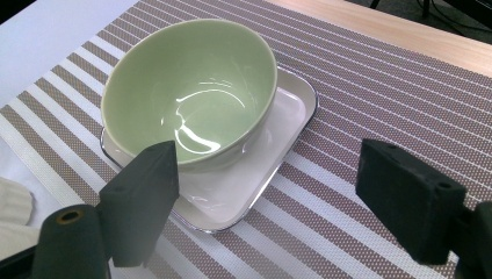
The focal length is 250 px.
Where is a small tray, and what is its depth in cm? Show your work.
Pixel: (221, 192)
Opposite edges: (186, 222), (312, 88)
Size in pixels = sqrt((312 - 186)^2 + (222 - 88)^2) = 184 px
Real size: about 14.6 cm
Distance from the camera = focal length * real size / size in pixels = 250 * 14.6 / 184 = 19.8 cm
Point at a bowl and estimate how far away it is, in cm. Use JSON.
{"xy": [190, 88], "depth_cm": 22.8}
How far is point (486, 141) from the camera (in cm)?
19.4
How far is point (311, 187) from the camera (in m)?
0.19
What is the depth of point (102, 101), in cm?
16.8
